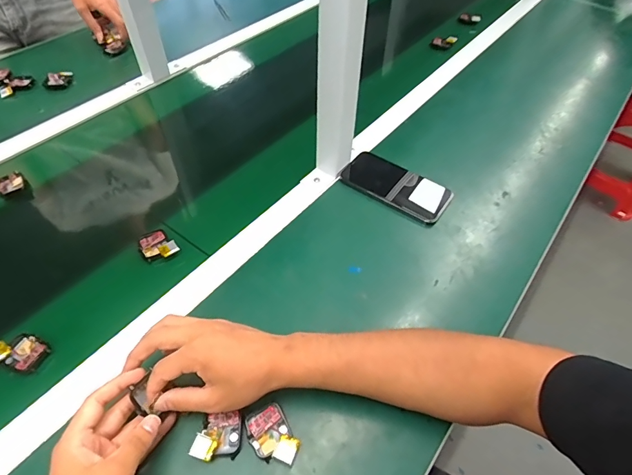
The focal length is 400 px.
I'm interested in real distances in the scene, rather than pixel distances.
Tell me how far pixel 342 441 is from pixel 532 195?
444mm

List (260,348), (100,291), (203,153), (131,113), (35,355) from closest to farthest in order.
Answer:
1. (260,348)
2. (35,355)
3. (100,291)
4. (203,153)
5. (131,113)

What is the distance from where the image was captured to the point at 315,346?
37.6cm

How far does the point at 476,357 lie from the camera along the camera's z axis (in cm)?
35.8

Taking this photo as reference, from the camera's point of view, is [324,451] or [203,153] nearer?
[324,451]

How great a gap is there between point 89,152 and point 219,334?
0.967 meters

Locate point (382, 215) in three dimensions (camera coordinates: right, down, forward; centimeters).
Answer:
(9.3, -3.0, 55.5)

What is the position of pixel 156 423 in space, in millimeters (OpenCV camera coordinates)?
(-141, 164, 353)

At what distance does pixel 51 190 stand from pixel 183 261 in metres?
0.846

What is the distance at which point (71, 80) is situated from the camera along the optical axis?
0.760m

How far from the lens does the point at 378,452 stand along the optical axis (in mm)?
379

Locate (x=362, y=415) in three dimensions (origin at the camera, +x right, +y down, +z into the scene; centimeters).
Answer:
(4.6, 17.6, 39.6)

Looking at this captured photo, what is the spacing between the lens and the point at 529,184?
0.602 metres

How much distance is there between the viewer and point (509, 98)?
2.358 ft

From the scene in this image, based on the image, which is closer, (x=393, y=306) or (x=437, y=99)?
(x=393, y=306)

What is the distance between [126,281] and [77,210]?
2.836 feet

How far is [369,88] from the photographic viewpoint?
124.1cm

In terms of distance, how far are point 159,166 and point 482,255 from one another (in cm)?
106.7

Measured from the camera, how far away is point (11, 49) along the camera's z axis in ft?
2.836

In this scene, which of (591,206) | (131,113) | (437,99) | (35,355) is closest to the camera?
(35,355)

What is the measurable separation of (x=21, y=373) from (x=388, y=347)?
0.376m

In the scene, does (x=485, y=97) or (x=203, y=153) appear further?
(x=203, y=153)

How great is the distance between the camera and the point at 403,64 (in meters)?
1.051
